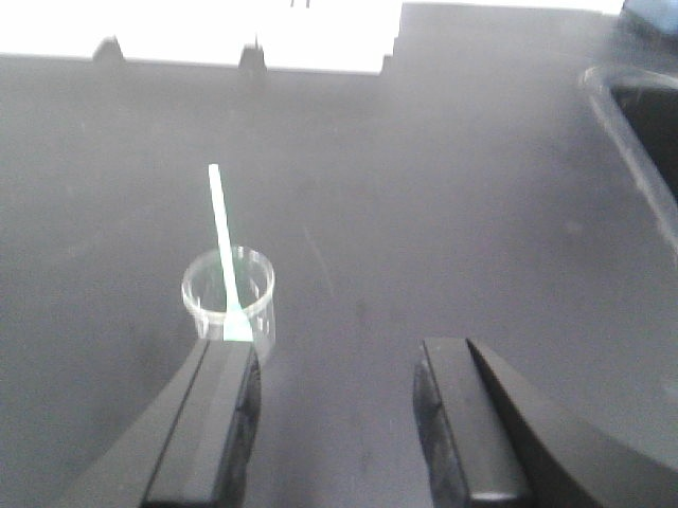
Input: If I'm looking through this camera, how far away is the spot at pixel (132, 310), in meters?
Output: 0.339 m
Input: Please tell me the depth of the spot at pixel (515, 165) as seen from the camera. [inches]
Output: 18.2 in
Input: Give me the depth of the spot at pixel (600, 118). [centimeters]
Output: 52.0 cm
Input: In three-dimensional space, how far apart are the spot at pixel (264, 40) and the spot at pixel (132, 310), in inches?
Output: 13.2 in
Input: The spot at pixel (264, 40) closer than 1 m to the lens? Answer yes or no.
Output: yes
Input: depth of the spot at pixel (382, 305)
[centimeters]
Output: 35.0 cm
